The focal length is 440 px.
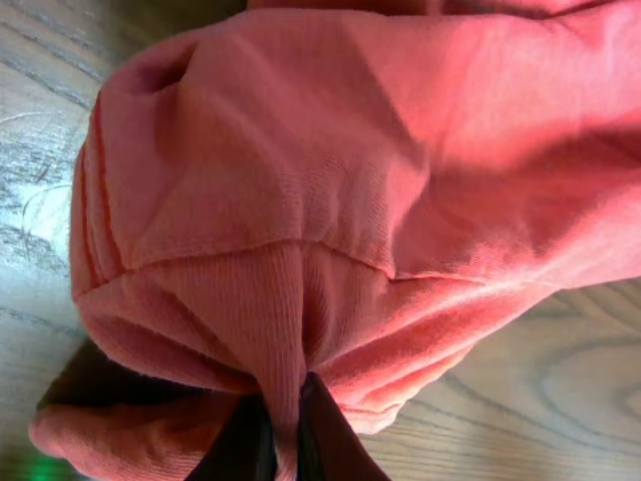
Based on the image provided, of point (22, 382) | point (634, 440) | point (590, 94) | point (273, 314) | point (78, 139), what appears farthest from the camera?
point (634, 440)

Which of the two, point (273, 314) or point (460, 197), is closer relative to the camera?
point (273, 314)

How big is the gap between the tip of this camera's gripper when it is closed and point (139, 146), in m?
0.072

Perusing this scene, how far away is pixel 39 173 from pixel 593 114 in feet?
0.704

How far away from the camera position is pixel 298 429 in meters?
0.082

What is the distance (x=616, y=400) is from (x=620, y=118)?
225 millimetres

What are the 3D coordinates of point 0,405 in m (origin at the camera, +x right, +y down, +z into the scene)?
(-0.126, 0.065, 0.159)

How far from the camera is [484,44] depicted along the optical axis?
157 mm

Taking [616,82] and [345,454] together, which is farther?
[616,82]

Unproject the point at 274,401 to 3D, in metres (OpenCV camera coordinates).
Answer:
(-0.009, 0.031, 0.084)

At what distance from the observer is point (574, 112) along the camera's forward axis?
0.186 meters

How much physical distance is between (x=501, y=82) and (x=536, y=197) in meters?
0.049

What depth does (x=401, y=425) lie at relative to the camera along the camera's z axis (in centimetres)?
25.0

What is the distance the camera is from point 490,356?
0.253 meters

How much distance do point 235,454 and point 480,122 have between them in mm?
152

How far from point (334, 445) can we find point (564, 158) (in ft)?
0.572

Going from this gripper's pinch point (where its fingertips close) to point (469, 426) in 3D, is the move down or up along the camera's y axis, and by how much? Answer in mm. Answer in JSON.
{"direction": "down", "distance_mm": 81}

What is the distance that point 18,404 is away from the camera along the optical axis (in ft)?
0.531

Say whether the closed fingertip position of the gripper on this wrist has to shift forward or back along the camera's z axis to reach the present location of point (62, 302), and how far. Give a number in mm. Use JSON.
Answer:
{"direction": "forward", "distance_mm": 57}

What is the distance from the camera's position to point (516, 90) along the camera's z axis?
0.170m

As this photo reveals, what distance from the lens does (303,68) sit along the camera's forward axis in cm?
13.1

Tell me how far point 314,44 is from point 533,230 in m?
0.112

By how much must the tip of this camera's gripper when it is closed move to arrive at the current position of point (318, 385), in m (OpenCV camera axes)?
(0.008, -0.006, -0.010)

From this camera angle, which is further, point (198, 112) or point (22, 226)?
point (22, 226)

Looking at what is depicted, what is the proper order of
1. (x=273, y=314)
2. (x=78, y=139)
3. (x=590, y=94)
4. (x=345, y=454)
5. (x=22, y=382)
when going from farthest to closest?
(x=590, y=94)
(x=22, y=382)
(x=78, y=139)
(x=273, y=314)
(x=345, y=454)

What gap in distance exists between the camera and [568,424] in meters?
0.315

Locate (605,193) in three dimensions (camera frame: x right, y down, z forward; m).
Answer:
(0.115, -0.019, 0.185)
